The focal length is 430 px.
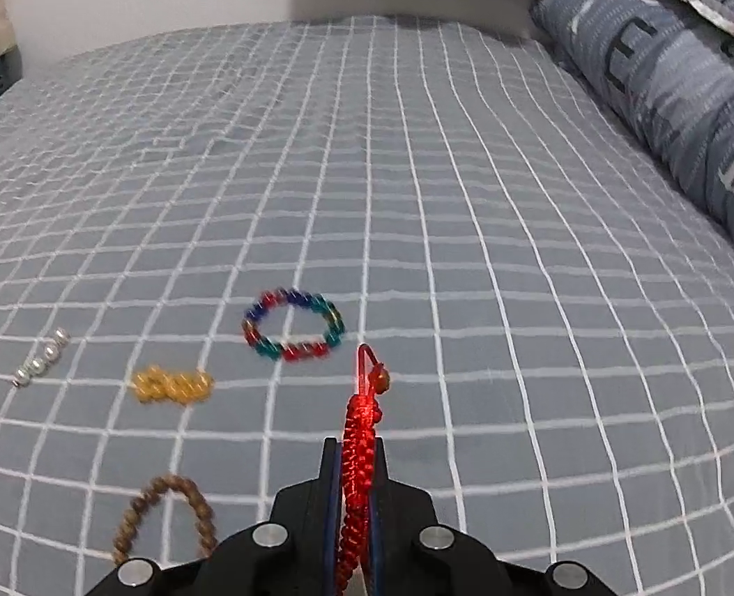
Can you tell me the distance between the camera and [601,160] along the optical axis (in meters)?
0.54

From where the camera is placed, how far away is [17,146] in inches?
22.62

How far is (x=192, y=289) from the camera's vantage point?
0.30 metres

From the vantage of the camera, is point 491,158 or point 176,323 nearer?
point 176,323

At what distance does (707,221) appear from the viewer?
1.513 feet

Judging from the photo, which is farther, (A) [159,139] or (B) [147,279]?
(A) [159,139]

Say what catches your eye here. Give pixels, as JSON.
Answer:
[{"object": "multicoloured bead bracelet", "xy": [293, 326]}, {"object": "rolled blue quilt", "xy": [722, 124]}, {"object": "yellow bead bracelet", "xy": [171, 385]}, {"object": "brown wooden bead bracelet", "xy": [168, 518]}, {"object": "red braided cord bracelet", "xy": [360, 486]}, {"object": "pearl string", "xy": [41, 359]}]

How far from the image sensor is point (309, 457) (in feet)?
0.69

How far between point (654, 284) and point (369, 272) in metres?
0.26

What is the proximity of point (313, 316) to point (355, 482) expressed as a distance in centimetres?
20.1

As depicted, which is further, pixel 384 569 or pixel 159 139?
pixel 159 139

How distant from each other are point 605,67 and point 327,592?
865 mm

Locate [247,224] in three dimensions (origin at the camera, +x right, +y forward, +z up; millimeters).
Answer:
(-106, 372, 68)

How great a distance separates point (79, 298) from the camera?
0.29m

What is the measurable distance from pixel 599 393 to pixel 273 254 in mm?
262

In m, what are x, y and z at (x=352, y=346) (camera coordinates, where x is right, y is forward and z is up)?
(-0.009, 0.268, -0.030)

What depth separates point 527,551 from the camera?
6.97 inches

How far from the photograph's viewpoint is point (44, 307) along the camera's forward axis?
28.5 centimetres
